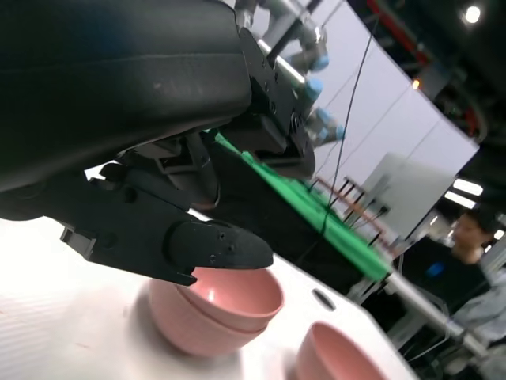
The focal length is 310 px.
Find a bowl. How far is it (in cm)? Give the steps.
Location: (194, 332)
Edges: (150, 303), (239, 347)
Size in pixels = √((239 − 150)² + (347 − 303)²) = 99 px
Real size ≈ 8.3 cm
Depth = focal length × real size / size in pixels = 310 × 8.3 / 99 = 26.0 cm
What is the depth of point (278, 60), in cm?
148.1
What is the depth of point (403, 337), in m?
1.531
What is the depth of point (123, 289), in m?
0.292
